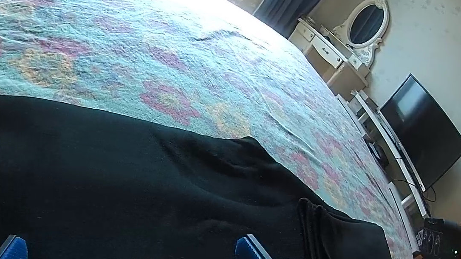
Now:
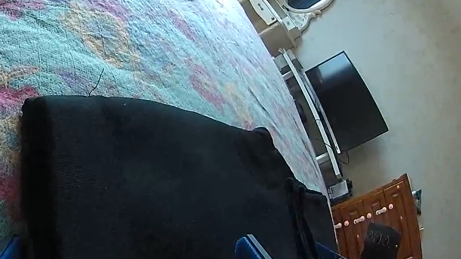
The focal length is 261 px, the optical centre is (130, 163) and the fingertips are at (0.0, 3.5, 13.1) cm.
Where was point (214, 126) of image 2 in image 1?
[115, 119]
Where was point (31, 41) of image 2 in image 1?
out of view
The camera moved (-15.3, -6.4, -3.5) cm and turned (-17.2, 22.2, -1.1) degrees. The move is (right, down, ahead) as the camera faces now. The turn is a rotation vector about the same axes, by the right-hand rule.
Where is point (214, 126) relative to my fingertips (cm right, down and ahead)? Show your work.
Match in image 1: (115, 119)
Lens distortion: small
Corrected for the turn = (115, 119) rotated by (17.2, -22.2, 1.1) degrees = (-2, 18)
Parallax in x = -2 - 214 = -216 px
Pixels from centre = -2 - 130 = -132 px
Depth = (focal length * move right - pixels from centre * move ahead) / parallax = (261 * (-15.3) - (-132) * (-3.5)) / (-216) = (-3993.3 - 462) / (-216) = -4455.3 / (-216) = 20.6 cm
Right of the camera ~ 6.9 cm
Down from the camera ~ -3.0 cm
Offset = (right, down, depth) - fingertips = (6.9, -3.0, 20.6) - (0.0, 3.5, 13.1) = (6.9, -6.5, 7.5) cm
Between the fingers? no
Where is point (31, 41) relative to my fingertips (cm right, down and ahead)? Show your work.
Match in image 1: out of view, so can't triangulate
Depth by eye ~ 14.3 cm
Right of the camera ~ -6.3 cm
Down from the camera ~ -7.7 cm
Offset = (right, down, depth) - fingertips = (-6.3, -7.7, 14.3) - (0.0, 3.5, 13.1) = (-6.3, -11.2, 1.2) cm
Between the fingers? no
